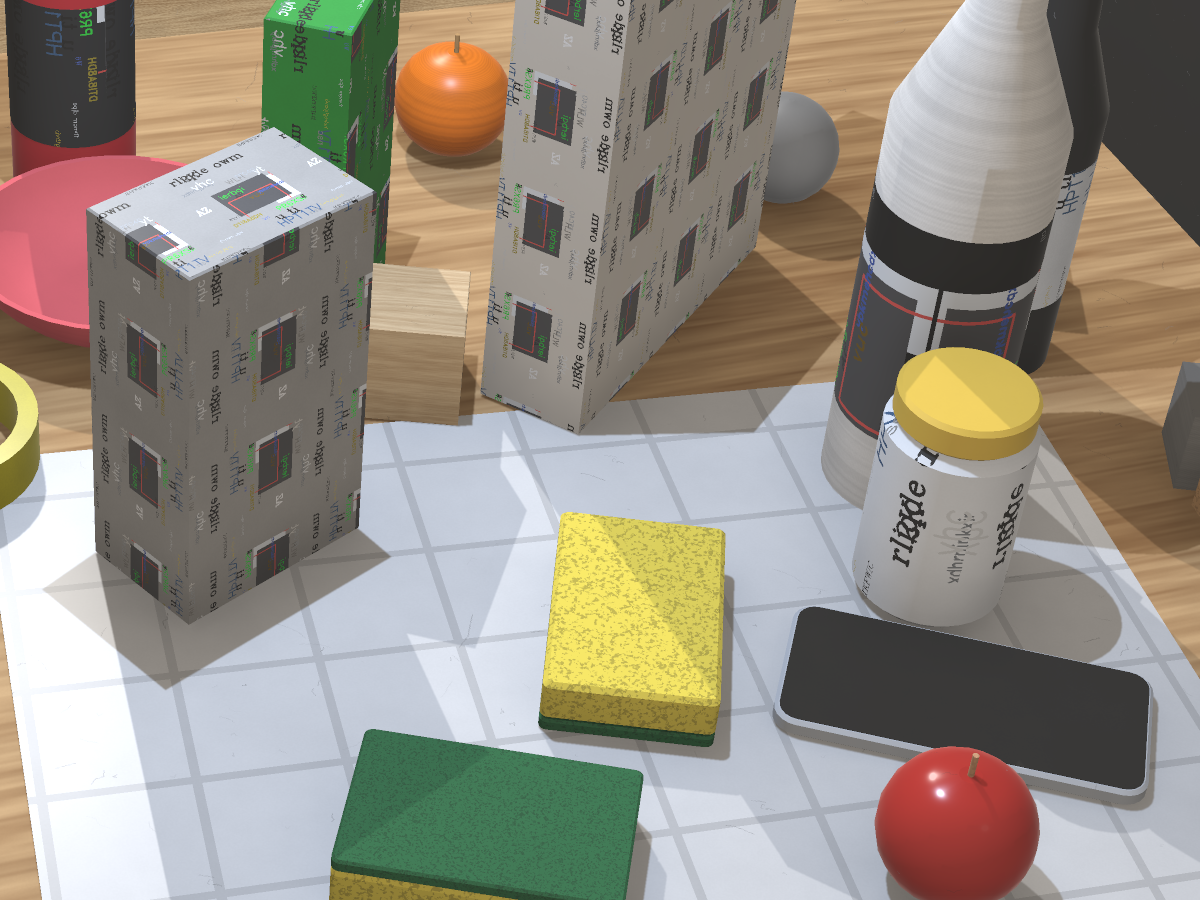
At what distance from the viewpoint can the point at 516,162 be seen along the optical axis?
3.669 ft

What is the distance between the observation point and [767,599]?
1110 millimetres

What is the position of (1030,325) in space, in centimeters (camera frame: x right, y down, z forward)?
(20.2, -5.9, 123.4)

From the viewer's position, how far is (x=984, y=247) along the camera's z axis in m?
1.067

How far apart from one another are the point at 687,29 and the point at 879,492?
21.4 cm

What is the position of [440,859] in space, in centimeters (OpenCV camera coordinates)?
(-5.7, 14.7, 94.4)

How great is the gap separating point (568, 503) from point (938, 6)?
525 mm

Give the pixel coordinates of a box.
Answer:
(228, 368)

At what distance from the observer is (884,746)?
104.1 centimetres

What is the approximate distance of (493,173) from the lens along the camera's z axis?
1349mm

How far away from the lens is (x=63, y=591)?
107.1 cm

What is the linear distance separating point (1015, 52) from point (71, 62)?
455mm

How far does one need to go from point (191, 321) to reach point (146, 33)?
199.7 cm

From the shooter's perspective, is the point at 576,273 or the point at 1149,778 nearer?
the point at 1149,778

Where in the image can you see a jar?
(948, 487)

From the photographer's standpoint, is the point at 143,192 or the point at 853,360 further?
the point at 853,360

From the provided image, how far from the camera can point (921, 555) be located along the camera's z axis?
1077mm

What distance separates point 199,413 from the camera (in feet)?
3.277

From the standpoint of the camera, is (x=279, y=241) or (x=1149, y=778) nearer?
(x=279, y=241)
